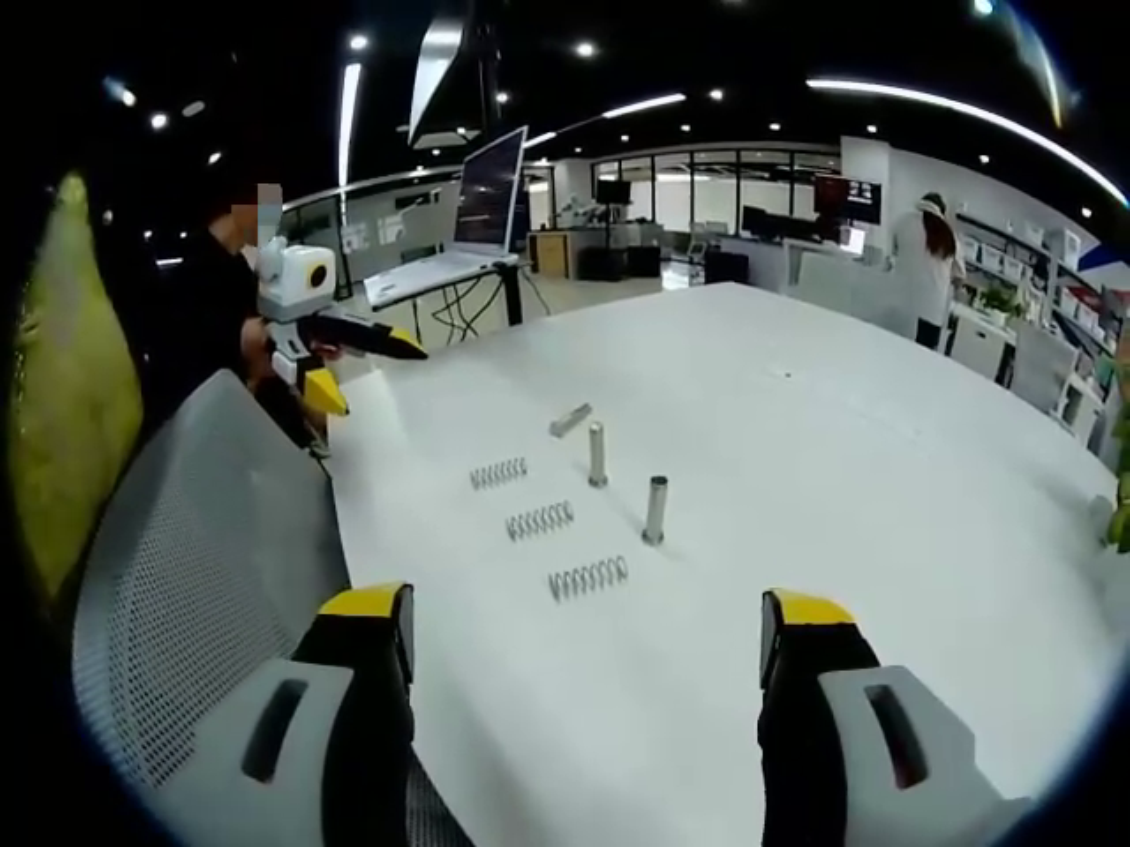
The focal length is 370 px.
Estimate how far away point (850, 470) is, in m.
0.310
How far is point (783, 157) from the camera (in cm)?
401.2
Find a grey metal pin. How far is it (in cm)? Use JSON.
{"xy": [657, 502], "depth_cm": 24.2}
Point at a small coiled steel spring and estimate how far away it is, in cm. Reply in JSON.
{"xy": [504, 472], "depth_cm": 34.4}
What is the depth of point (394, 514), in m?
0.299
